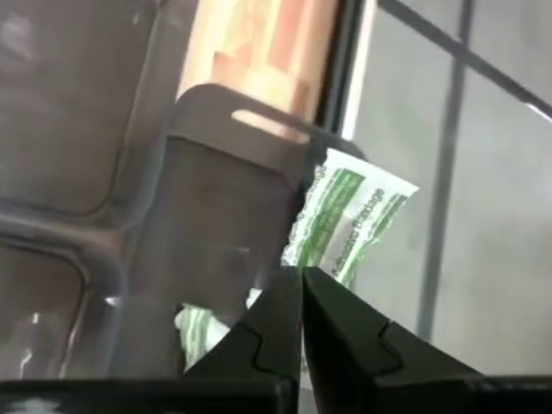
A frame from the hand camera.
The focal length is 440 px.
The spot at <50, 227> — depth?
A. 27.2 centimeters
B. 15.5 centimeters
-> A. 27.2 centimeters
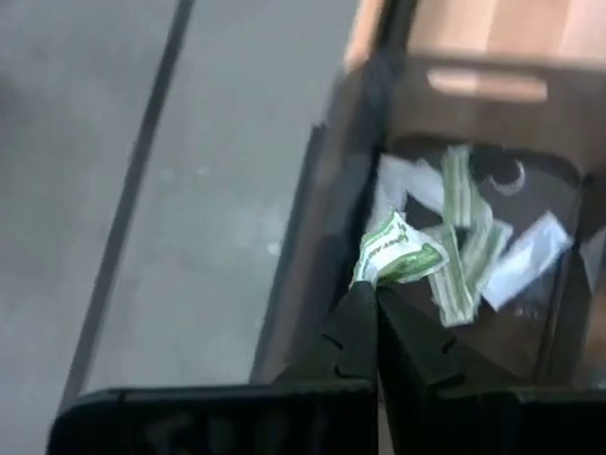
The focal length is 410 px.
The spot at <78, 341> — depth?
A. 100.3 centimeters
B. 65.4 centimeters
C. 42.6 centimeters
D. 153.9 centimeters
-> D. 153.9 centimeters
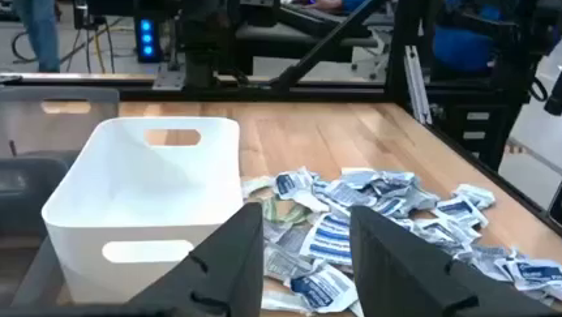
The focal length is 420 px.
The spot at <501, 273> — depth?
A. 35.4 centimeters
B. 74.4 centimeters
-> A. 35.4 centimeters
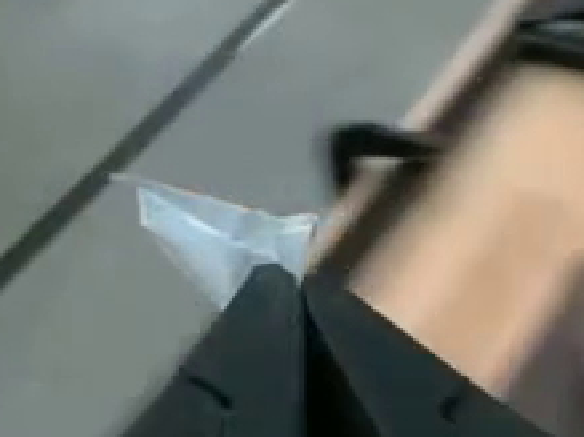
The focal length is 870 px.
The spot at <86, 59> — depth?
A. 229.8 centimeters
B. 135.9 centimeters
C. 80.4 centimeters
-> A. 229.8 centimeters
